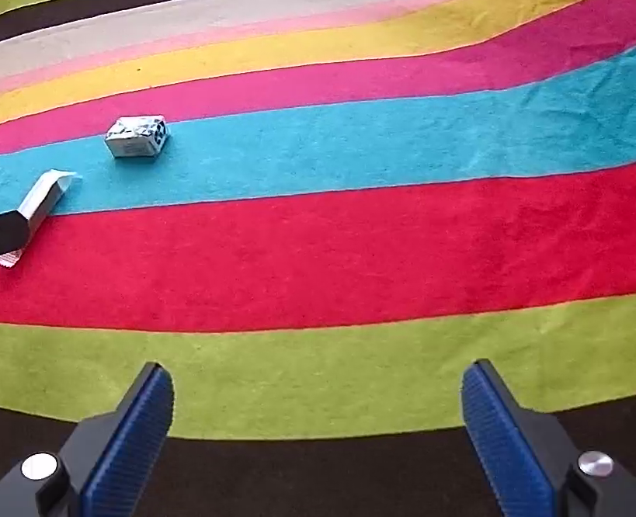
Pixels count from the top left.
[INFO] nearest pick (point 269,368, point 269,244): Point 269,368
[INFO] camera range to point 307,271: 19.9 centimeters
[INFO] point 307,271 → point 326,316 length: 2.3 centimeters
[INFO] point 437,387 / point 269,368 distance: 6.2 centimeters
